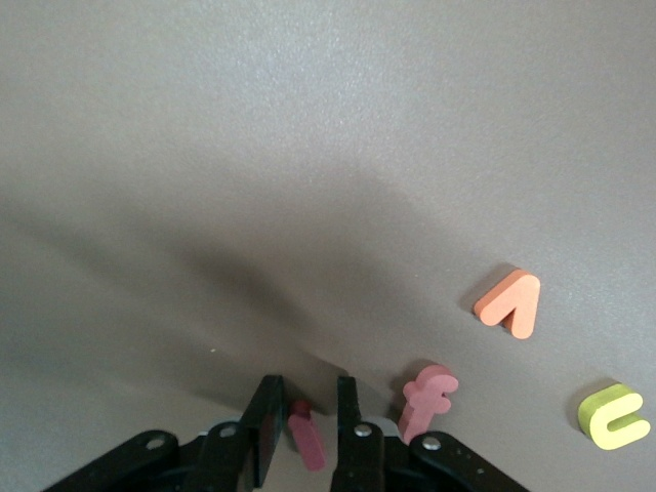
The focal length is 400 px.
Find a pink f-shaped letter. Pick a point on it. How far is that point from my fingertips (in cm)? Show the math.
Where the fingertips would meet: pixel (306, 400), depth ≈ 16.4 cm
Pink f-shaped letter: pixel (425, 400), depth ≈ 15.2 cm
Forward = object depth - fingertip depth = 15.2 - 16.4 = -1.2 cm
Right of the fingertips ≈ 4.7 cm
Down from the fingertips ≈ -0.5 cm
Total distance = √(forward² + right² + down²) = √((-1.2)² + 4.7² + (-0.5)²) = 4.9 cm
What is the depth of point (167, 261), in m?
0.140
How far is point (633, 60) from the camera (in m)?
0.135
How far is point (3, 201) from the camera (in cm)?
13.1
